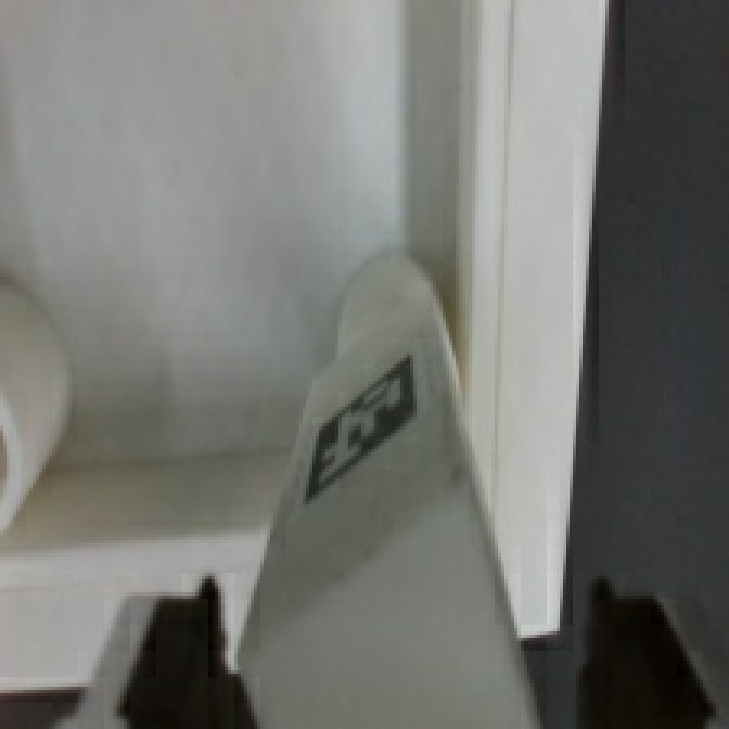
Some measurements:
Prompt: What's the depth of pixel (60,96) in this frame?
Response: 5.6 inches

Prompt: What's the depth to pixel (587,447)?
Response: 6.8 inches

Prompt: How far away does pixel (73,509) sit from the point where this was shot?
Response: 6.1 inches

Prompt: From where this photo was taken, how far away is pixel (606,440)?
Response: 6.8 inches

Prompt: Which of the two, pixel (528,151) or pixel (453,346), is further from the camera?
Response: pixel (453,346)

